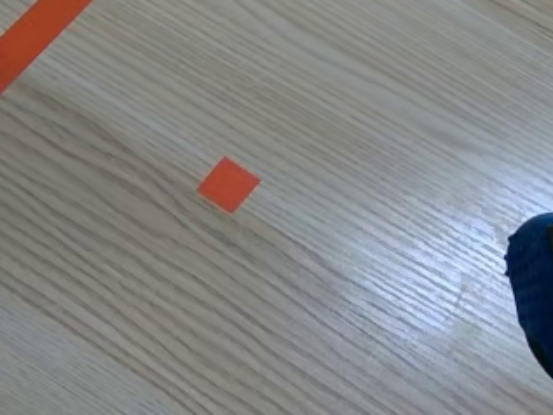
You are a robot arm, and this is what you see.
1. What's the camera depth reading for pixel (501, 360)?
approximately 28 cm
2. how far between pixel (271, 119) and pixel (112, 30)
approximately 9 cm
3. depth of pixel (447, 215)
approximately 30 cm
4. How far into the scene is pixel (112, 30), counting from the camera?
approximately 32 cm
